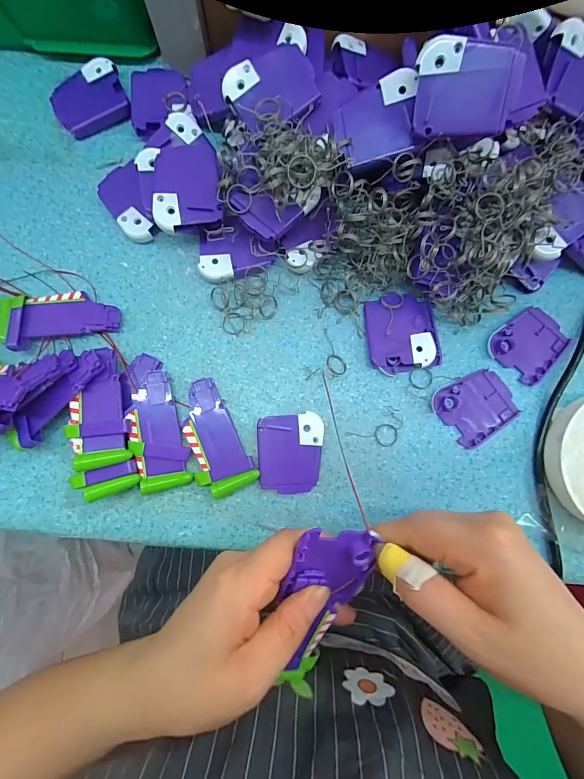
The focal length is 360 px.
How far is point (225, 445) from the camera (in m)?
0.27
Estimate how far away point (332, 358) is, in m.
0.29
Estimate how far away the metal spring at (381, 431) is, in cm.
28.7
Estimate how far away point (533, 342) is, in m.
0.29
